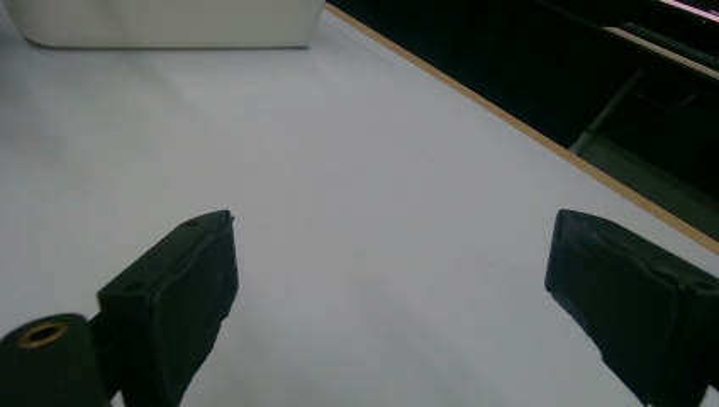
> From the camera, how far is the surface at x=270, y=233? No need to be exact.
0.21 m
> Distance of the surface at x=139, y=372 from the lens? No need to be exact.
0.06 m
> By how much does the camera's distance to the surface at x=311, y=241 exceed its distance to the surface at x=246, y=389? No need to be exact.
0.07 m
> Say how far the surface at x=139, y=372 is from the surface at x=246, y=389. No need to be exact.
0.09 m
